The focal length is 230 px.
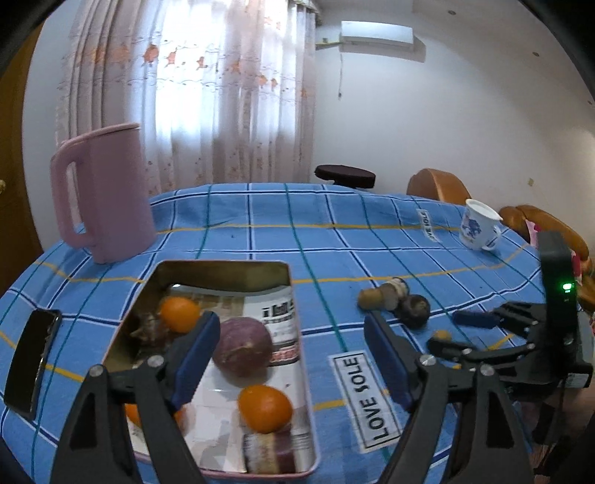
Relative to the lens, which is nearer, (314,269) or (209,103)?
(314,269)

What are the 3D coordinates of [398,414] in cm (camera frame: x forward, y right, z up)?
(13.3, 8.6, -12.7)

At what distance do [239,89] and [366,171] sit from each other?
1.507 m

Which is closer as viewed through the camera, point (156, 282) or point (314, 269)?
point (156, 282)

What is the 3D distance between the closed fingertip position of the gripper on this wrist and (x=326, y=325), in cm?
10.4

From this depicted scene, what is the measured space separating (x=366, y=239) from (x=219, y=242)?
0.837ft

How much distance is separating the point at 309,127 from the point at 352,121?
495 millimetres

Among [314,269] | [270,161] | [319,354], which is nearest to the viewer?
[319,354]

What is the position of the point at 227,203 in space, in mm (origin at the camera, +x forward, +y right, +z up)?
(413, -120, 98)

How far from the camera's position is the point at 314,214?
42.8 centimetres

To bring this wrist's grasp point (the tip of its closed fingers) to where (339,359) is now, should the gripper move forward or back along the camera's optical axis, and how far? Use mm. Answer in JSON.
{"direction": "forward", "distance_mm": 54}

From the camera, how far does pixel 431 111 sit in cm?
171.8

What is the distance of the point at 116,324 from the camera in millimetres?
186

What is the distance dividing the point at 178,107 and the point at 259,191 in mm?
933

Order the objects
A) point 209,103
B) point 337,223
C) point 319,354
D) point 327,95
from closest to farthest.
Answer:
point 319,354, point 337,223, point 209,103, point 327,95

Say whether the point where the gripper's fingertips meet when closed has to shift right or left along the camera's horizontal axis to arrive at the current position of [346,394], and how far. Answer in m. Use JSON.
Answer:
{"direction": "right", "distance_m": 0.045}

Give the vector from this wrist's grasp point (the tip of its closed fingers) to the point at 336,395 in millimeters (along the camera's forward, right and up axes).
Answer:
(23, 36, -77)

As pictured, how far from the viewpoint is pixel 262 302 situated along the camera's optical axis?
24.4 cm

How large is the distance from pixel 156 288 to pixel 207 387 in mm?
121

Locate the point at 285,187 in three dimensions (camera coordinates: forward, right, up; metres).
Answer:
(0.446, -0.011, 0.136)

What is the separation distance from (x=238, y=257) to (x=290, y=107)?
2018 millimetres

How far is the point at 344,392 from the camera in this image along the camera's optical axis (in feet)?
0.512

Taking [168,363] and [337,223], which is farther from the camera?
[337,223]

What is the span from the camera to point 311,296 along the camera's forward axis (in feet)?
0.842

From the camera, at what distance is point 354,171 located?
2.075m

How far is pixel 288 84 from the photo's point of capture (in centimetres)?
165.2

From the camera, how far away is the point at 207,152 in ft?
3.798
